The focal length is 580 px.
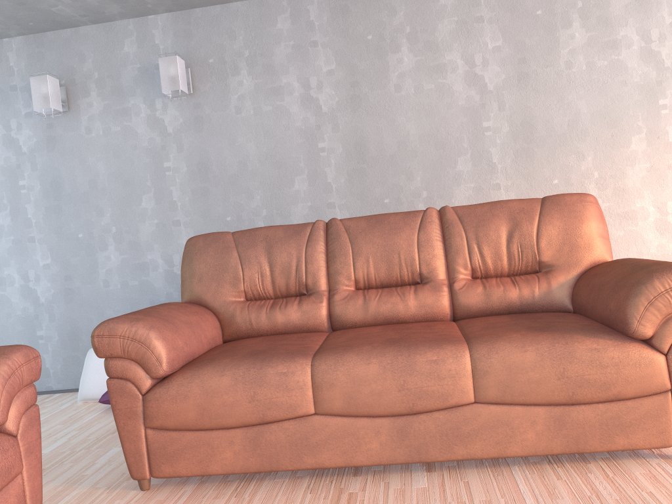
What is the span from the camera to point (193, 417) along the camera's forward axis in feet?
6.87

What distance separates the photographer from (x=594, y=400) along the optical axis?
195cm

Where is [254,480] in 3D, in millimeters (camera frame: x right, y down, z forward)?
(-302, 850, 2170)

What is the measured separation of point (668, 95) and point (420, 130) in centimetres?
149

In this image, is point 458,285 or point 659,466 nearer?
point 659,466

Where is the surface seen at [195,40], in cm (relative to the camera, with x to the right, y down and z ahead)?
(-93, -140, 385)

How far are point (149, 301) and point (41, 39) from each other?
76.2 inches

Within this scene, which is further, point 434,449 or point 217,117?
point 217,117

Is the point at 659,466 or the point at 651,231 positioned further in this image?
the point at 651,231

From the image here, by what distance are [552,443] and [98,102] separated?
348cm

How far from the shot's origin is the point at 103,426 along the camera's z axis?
3087 mm

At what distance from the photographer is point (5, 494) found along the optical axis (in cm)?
176

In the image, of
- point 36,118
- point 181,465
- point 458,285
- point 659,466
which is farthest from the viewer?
point 36,118

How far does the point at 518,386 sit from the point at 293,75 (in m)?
2.58

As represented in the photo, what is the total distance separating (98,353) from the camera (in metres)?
2.14

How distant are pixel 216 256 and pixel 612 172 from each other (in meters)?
2.45

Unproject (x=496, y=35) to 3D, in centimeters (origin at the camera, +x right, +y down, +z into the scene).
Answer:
(100, -135, 363)

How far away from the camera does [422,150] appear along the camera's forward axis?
3.70 m

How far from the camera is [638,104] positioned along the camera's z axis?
3.55m

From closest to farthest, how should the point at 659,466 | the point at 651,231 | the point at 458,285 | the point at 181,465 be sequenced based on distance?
the point at 659,466, the point at 181,465, the point at 458,285, the point at 651,231

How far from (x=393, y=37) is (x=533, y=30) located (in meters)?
0.86

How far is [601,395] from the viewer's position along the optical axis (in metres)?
1.94

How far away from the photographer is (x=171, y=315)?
2428mm
